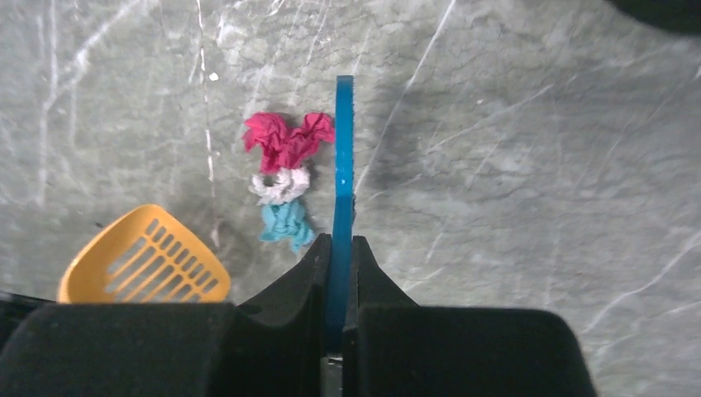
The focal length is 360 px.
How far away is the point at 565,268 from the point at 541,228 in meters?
0.04

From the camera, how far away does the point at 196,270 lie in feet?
1.00

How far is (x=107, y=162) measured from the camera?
326mm

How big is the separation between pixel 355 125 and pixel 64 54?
256 mm

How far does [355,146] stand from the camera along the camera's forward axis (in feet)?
0.90

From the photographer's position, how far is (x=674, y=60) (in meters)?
0.22

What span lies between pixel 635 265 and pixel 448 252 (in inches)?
5.32

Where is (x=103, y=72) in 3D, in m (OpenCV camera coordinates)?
(-0.213, -0.104, 0.298)

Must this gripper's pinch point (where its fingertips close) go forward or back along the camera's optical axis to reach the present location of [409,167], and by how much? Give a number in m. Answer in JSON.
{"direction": "forward", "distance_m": 0.123}

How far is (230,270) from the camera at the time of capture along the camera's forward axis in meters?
0.34

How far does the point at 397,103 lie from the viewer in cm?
25.9

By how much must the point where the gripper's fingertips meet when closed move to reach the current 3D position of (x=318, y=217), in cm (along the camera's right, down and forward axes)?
(-2.6, -0.2, 15.2)

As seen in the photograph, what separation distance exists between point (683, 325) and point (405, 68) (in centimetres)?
28.5

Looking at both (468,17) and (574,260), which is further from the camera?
(574,260)

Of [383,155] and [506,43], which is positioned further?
[383,155]

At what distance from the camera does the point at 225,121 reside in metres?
0.29

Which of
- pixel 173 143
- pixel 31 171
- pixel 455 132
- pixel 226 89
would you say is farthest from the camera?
pixel 31 171

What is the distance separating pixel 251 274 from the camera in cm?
33.4

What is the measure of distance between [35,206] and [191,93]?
22.8 cm

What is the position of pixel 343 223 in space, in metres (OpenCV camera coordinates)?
(-0.005, 0.011, 0.145)

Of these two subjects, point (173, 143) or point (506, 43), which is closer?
point (506, 43)

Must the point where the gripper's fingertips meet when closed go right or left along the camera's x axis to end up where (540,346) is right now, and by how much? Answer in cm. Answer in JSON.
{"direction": "right", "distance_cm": 2.3}

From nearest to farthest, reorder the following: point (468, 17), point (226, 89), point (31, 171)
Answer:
point (468, 17)
point (226, 89)
point (31, 171)

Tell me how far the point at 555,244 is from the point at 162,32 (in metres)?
0.34

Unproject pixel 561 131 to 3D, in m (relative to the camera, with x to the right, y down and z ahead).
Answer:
(0.140, -0.044, 0.244)

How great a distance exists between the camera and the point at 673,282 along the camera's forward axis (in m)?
0.26

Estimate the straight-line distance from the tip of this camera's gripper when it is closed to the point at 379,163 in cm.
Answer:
13.6
